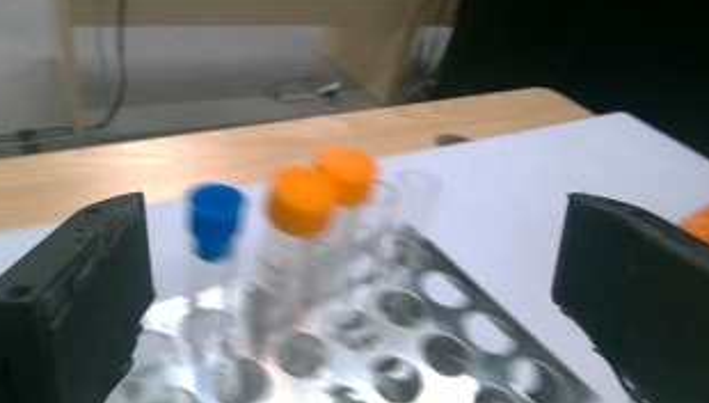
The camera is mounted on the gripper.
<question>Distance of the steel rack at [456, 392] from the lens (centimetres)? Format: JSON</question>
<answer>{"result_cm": 16.8}</answer>
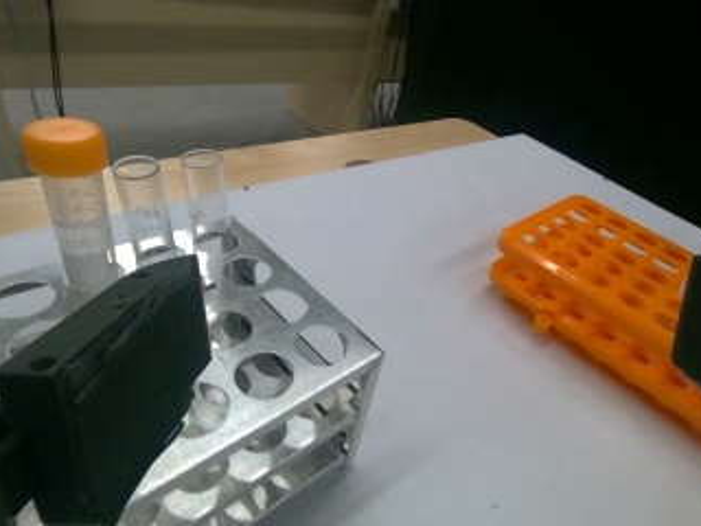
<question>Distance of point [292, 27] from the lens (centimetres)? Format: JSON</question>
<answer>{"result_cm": 158.3}</answer>
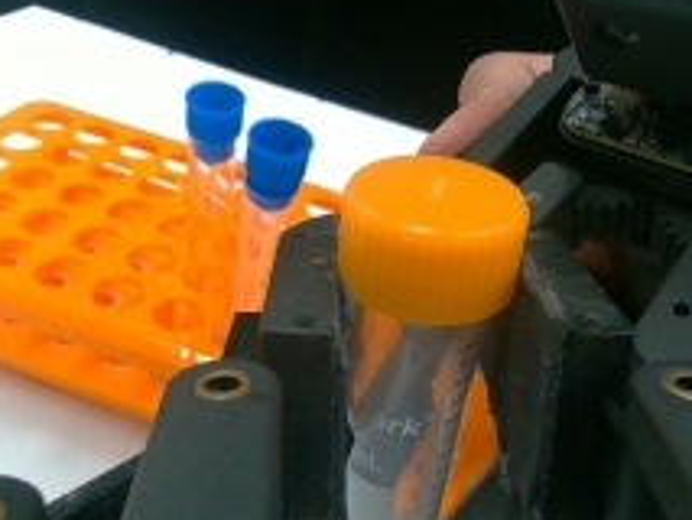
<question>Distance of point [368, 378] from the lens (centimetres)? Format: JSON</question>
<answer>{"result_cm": 9.3}</answer>
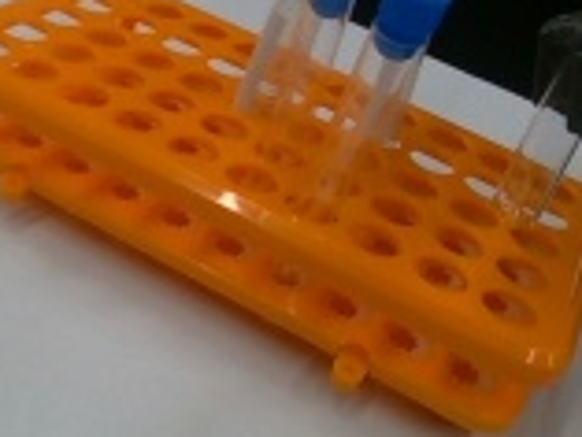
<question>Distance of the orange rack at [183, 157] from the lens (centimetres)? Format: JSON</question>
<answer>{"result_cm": 26.9}</answer>
